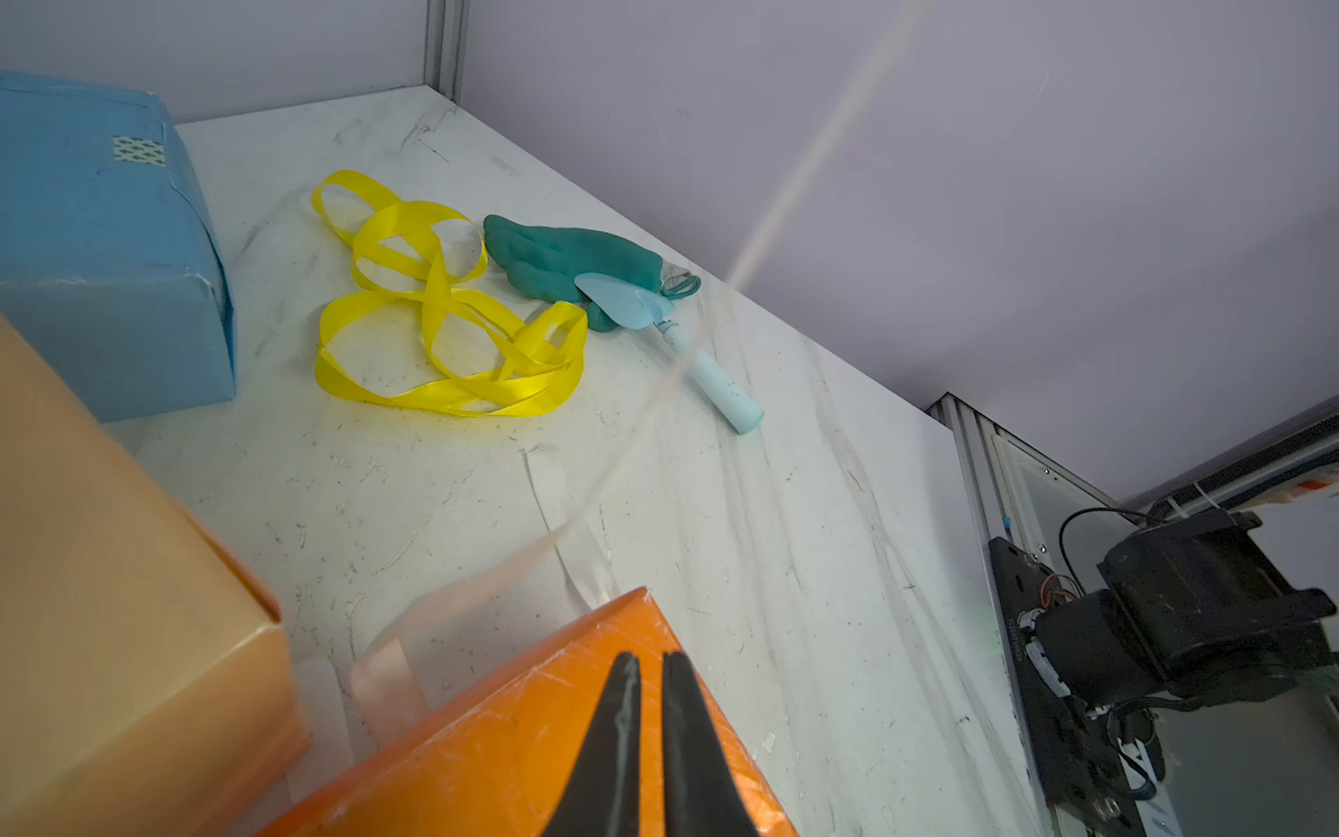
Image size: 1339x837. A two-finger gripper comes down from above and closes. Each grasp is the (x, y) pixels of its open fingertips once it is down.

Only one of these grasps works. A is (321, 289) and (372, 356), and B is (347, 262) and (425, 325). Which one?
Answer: A

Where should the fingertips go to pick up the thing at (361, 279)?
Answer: [[321, 278], [401, 334]]

